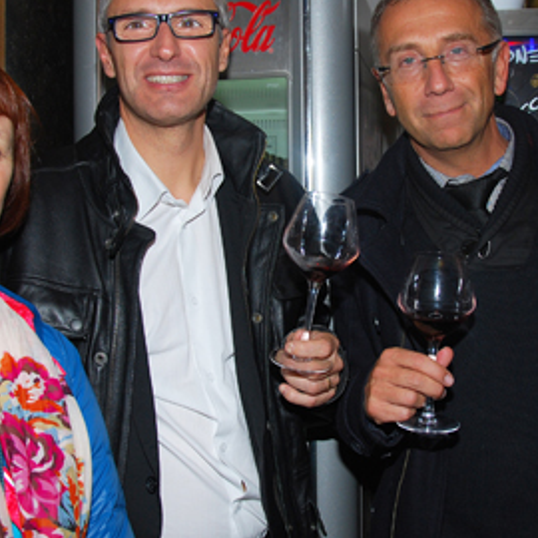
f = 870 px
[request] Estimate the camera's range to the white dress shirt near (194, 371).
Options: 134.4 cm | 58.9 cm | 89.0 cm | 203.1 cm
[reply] 89.0 cm
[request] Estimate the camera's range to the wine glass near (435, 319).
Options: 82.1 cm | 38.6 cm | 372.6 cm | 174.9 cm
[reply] 82.1 cm
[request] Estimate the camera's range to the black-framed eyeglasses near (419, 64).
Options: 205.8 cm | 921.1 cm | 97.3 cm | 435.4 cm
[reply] 97.3 cm
